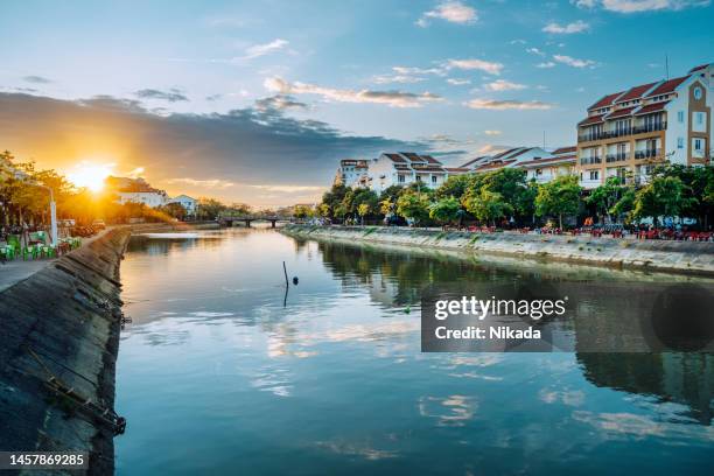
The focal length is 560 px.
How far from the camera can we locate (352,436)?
16766 millimetres

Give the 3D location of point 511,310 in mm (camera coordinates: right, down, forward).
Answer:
(10148, 4787, 36844)

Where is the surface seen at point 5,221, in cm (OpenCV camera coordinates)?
(-4548, -219, 7256)

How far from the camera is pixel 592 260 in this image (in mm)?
61469

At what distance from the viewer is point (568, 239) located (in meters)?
68.1

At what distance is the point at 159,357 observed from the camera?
25453 mm

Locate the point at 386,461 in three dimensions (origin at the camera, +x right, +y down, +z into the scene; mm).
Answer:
(803, 6033, 15156)

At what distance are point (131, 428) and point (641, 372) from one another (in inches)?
741

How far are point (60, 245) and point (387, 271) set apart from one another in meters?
31.8

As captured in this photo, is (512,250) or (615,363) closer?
(615,363)

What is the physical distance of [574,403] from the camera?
19.2 meters

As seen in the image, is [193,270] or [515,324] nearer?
[515,324]

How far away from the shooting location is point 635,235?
6356 cm

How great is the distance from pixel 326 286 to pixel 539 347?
26.0 m

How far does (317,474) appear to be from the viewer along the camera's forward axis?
1450 cm

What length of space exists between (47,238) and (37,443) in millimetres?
46689

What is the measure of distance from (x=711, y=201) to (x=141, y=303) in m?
55.8

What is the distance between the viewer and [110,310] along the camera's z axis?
33.3 meters

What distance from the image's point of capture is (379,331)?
30469mm

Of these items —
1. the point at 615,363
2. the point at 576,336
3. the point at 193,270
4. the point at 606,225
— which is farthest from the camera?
the point at 606,225

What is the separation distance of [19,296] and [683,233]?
58.7m

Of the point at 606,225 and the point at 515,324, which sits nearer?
the point at 515,324

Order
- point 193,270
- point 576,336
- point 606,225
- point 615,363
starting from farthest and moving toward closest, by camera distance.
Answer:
1. point 606,225
2. point 193,270
3. point 576,336
4. point 615,363
